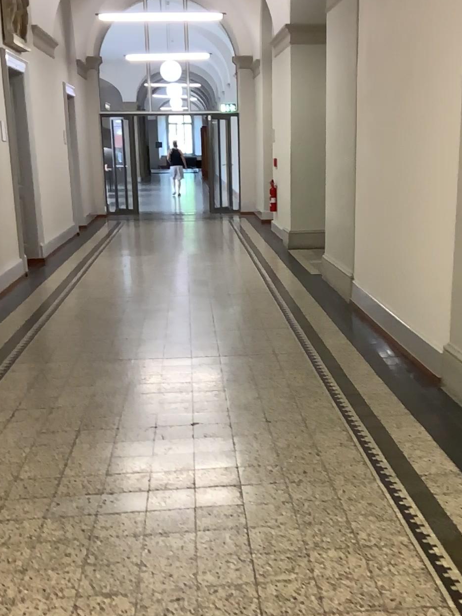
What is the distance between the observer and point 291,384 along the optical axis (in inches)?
191

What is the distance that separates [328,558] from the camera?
280 cm

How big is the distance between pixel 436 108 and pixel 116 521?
3.09 m

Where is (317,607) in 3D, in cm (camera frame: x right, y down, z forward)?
(28, 96, 251)

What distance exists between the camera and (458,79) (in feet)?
14.5

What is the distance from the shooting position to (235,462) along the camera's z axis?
370cm

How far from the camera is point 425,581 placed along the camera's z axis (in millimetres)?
2633

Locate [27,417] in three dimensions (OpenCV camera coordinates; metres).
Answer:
(-1.12, 0.61, 4.39)

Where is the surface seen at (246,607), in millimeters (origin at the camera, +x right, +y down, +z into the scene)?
(51, 965, 2518)

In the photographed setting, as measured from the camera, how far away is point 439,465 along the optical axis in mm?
3583

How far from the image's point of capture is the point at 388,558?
279 centimetres

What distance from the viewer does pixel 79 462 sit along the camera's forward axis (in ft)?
12.3

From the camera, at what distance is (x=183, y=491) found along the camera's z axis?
3.39 metres
